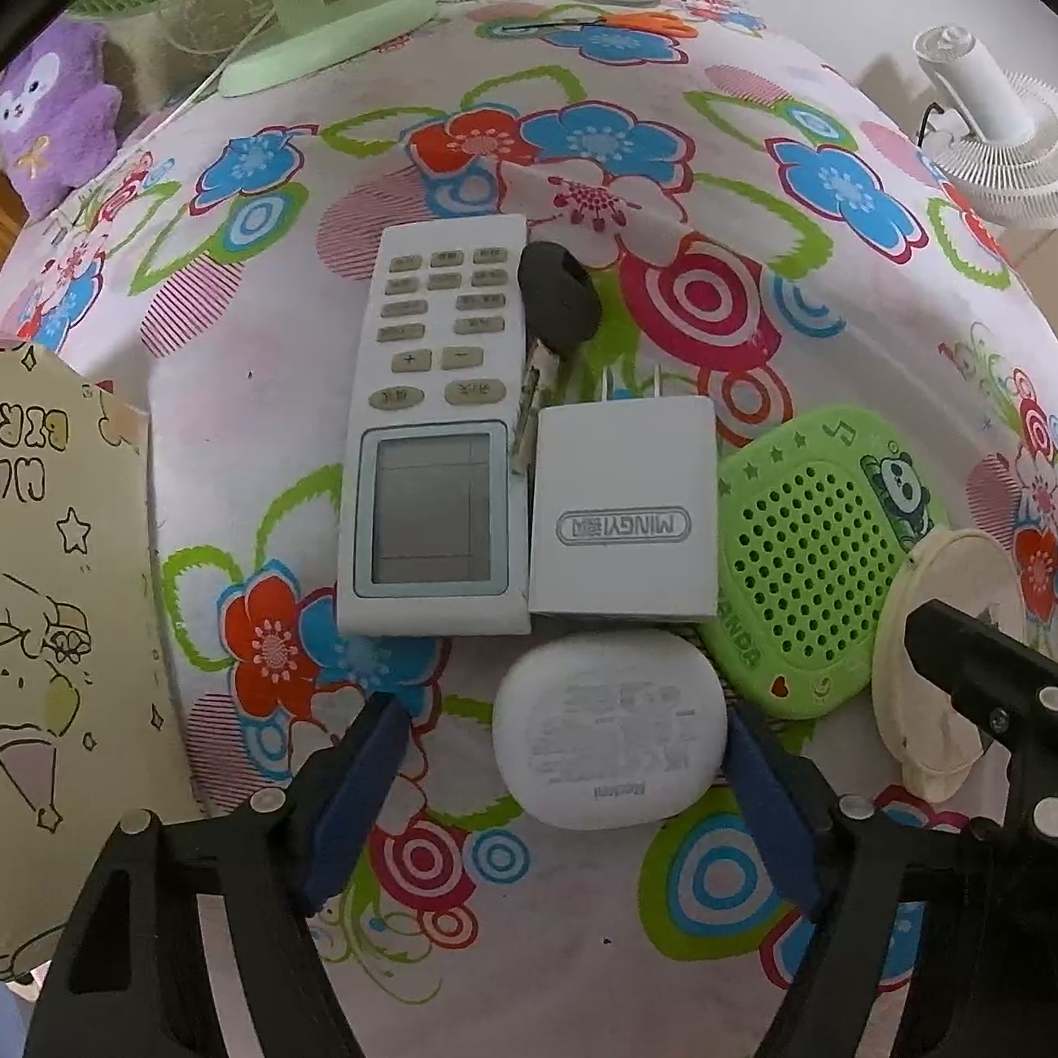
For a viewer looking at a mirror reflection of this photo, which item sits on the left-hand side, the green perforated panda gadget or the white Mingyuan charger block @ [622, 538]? the green perforated panda gadget
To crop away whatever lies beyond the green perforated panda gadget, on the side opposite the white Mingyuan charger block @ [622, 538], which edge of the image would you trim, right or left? right
